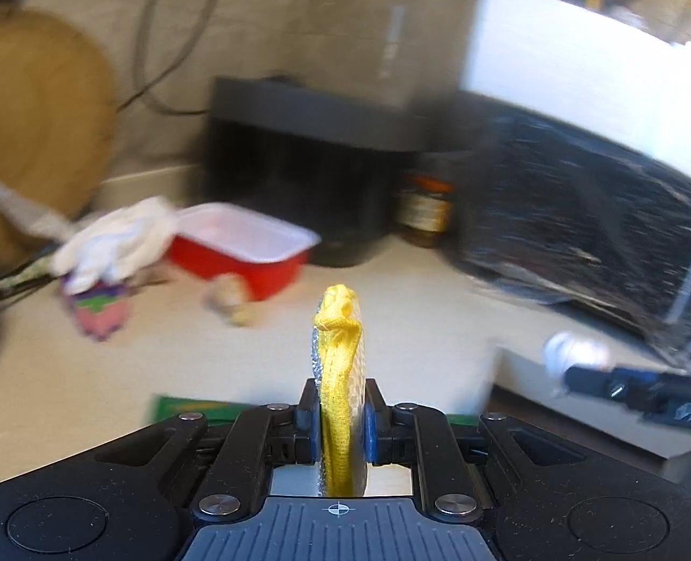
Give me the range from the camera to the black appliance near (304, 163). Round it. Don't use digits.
fifty centimetres
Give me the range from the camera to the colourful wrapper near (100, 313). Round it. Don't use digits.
thirty-one centimetres
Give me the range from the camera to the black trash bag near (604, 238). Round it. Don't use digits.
forty-seven centimetres
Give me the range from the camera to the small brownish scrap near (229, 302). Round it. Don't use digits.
thirty-nine centimetres
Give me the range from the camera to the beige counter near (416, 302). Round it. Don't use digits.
fifty centimetres
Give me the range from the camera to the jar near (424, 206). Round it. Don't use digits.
sixty-six centimetres
